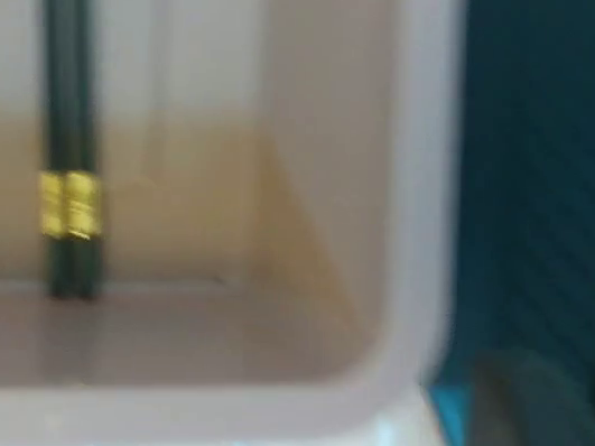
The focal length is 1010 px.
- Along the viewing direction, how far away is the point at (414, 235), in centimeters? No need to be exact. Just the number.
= 26
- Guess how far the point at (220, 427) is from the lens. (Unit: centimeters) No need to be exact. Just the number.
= 24
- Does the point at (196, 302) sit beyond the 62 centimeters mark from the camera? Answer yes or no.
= No.
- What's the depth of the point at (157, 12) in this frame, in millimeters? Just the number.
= 332
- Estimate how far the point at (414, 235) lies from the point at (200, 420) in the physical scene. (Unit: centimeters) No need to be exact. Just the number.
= 7
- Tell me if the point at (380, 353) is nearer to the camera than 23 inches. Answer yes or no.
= Yes.
